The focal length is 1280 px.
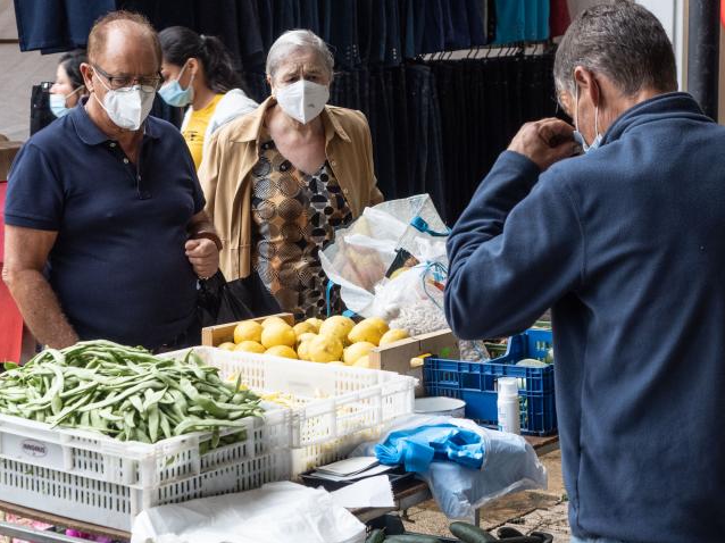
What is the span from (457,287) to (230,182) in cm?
285

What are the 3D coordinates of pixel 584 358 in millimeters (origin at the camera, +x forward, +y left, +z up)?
(2197, -380, -149)

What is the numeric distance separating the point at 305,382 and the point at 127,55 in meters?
1.15

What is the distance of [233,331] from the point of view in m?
3.91

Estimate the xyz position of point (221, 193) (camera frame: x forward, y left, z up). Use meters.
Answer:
(5.06, 0.56, 0.31)

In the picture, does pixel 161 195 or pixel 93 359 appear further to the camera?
pixel 161 195

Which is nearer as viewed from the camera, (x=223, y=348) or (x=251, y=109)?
(x=223, y=348)

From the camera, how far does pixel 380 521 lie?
4.19 meters

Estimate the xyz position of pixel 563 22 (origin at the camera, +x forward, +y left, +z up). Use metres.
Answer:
(9.35, -1.47, 1.83)

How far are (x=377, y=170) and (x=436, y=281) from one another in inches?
171

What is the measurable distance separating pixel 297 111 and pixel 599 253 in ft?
9.67

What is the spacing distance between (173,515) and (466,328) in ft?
2.45

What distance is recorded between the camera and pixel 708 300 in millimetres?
2064

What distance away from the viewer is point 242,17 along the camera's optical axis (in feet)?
23.2

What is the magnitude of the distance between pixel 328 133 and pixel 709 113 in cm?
259

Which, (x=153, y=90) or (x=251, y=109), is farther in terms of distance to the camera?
(x=251, y=109)

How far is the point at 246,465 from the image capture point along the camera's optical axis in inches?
111

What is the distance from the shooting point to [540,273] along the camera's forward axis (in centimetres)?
215

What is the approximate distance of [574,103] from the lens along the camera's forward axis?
7.57 feet

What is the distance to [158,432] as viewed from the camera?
8.76ft

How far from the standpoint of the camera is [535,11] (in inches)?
355

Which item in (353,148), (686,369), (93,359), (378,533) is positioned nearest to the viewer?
(686,369)

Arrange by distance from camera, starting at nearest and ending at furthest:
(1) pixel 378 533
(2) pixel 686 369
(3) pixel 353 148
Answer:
(2) pixel 686 369 < (1) pixel 378 533 < (3) pixel 353 148
